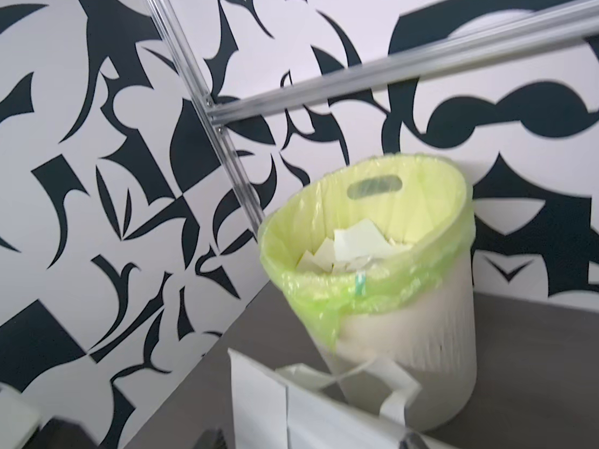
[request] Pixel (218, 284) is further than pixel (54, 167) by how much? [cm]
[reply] 26.1
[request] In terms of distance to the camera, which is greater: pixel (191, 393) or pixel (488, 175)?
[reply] pixel (191, 393)
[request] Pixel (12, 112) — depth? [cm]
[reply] 61.1
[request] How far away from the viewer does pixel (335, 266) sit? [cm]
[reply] 55.4
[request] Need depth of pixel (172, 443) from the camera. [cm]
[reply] 66.3
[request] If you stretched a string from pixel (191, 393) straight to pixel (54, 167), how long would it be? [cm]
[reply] 47.1
